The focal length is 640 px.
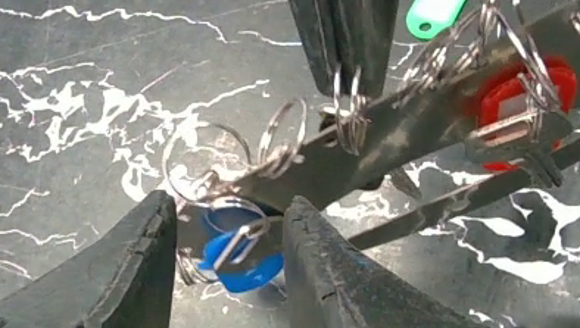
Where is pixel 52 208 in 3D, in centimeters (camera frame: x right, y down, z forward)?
(-12.5, 2.3, 32.6)

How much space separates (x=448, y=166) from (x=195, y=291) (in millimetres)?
124

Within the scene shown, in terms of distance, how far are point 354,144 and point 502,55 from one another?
1.54 inches

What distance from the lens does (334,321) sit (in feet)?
0.254

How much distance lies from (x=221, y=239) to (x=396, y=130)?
6.3cm

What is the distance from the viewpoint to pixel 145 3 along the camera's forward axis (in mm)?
368

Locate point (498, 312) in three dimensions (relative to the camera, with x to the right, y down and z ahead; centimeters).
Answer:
(7.9, 5.6, 25.3)

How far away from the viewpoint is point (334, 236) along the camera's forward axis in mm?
113

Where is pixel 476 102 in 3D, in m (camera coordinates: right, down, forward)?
(0.042, -0.014, 0.149)

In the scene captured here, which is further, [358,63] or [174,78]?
[174,78]

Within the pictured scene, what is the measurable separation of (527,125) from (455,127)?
16mm

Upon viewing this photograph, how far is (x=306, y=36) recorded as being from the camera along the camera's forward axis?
134 mm

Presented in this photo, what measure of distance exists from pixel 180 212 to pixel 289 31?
0.581ft

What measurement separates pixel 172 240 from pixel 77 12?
0.946ft

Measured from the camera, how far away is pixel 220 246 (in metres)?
0.187

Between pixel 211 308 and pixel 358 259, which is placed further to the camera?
pixel 211 308

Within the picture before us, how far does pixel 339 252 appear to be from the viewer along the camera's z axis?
0.104m

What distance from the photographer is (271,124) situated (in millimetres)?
310

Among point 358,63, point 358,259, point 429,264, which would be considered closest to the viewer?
point 358,259

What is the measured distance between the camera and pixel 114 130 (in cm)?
33.6

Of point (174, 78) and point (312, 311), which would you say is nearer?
point (312, 311)

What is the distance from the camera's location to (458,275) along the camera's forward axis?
26.2 cm

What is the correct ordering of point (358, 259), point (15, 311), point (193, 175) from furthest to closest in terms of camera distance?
point (193, 175) → point (358, 259) → point (15, 311)
